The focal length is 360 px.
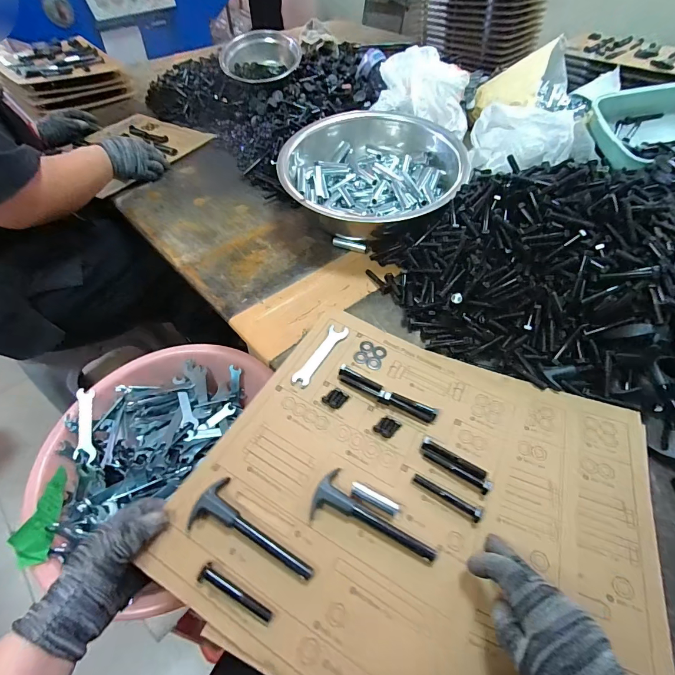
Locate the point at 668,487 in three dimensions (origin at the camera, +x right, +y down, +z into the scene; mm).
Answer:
(389, 177, 424)

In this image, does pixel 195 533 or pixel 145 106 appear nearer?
pixel 195 533

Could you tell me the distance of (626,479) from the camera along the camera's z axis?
402 mm

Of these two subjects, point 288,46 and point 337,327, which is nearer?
point 337,327

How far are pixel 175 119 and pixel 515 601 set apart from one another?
1.354 m

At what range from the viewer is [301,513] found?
372 mm

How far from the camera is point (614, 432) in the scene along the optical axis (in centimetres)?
43.7

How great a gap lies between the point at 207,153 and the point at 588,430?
1.026 m

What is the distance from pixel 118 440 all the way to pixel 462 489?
0.497 meters

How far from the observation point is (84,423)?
56.0 centimetres

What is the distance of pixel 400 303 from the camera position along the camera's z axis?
0.599 m

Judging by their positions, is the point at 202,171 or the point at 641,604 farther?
the point at 202,171

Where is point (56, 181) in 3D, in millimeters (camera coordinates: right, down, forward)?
(-488, -272, 628)

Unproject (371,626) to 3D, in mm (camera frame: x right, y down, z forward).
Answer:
(30, 256, 319)

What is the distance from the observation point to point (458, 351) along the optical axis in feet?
1.716

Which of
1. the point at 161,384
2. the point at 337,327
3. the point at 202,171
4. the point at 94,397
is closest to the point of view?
the point at 337,327

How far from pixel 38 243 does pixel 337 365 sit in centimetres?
65.3

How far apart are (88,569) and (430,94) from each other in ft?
3.290

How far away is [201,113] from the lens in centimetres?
106.8

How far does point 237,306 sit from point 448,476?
39.9 cm

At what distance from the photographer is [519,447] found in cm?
42.7

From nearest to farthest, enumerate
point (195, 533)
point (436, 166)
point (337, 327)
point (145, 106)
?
point (195, 533)
point (337, 327)
point (436, 166)
point (145, 106)

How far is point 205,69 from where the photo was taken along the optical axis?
1.063 metres
